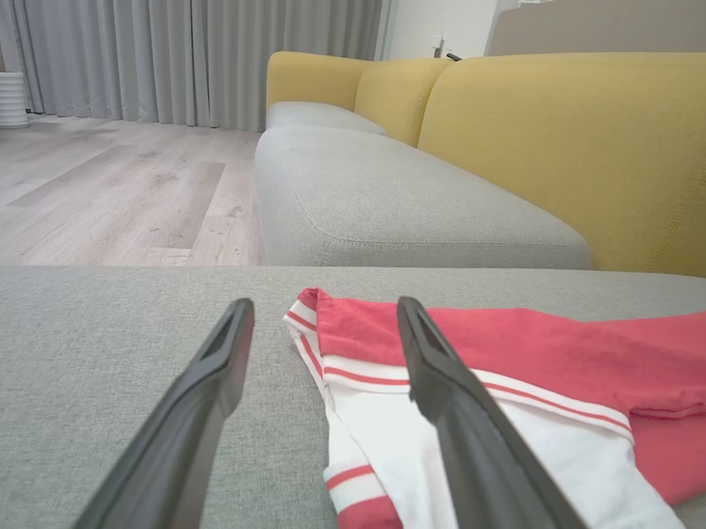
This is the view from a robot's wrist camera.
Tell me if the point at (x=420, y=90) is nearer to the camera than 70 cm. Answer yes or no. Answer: No
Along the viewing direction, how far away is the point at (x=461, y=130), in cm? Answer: Around 124.7 cm.
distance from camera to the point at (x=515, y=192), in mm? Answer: Close to 971 mm.
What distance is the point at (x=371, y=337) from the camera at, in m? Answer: Its depth is about 0.207 m.
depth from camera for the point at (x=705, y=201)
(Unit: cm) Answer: Approximately 59.7 cm.
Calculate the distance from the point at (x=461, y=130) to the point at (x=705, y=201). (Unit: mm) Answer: 764 mm or so.
